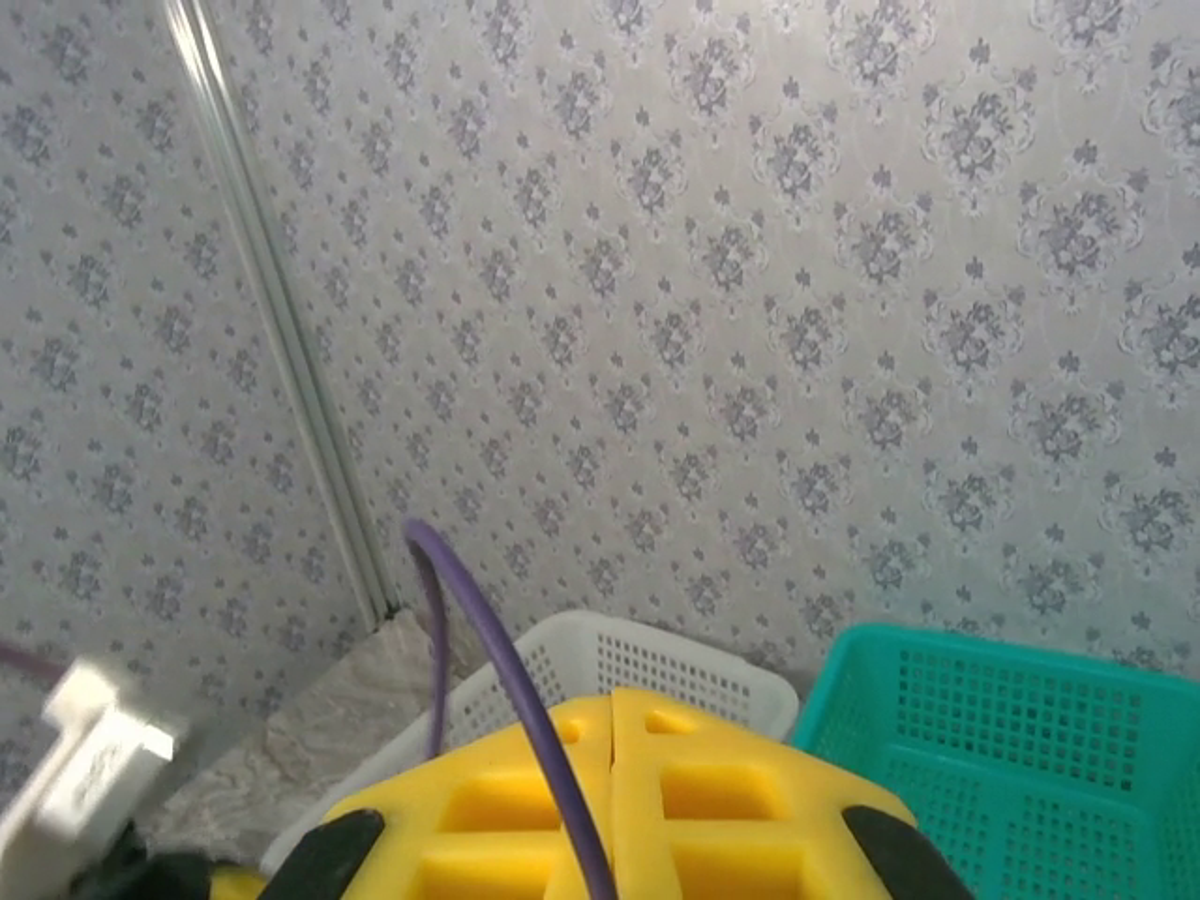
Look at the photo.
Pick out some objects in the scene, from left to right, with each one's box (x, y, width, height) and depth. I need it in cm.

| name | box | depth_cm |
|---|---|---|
| white plastic basket | [261, 611, 538, 263] | 70.6 |
| teal plastic basket | [791, 624, 409, 276] | 57.0 |

